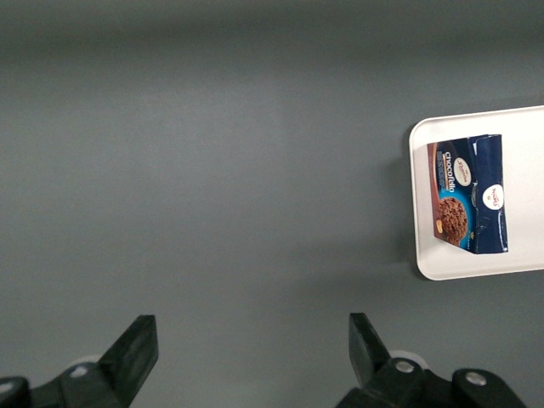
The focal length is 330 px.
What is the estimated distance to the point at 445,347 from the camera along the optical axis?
0.57 m

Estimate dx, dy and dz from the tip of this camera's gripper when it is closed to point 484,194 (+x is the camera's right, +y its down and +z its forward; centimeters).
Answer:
(27.4, -7.0, 24.5)

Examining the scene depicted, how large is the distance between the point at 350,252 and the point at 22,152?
573 mm

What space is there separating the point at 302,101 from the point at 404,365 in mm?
488

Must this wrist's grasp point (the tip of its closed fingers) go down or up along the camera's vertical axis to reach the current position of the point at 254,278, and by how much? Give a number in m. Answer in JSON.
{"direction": "down", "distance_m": 0.068}

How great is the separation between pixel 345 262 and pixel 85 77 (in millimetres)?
527

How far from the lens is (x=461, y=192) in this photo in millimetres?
450

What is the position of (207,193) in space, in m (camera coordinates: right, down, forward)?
(-0.111, -0.025, 0.552)

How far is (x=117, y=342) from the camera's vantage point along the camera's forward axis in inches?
4.84

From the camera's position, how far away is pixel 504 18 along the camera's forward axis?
1.694 ft

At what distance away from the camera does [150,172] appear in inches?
21.61

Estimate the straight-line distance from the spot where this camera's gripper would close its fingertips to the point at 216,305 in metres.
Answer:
0.43

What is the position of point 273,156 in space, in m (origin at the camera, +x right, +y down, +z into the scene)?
(-0.002, -0.085, 0.545)

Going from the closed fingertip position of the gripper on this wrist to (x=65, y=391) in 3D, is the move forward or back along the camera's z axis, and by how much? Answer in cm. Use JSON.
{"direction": "back", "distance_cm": 6.7}

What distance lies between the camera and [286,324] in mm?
576

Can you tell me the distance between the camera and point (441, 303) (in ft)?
1.86

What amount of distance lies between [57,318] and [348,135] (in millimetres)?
593

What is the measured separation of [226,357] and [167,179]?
1.077 feet

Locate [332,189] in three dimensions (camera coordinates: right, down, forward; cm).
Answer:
(9.7, -3.2, 54.9)

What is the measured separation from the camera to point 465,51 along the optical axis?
52.1 cm

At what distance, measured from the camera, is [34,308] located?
0.57 m

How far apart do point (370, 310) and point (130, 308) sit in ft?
1.37
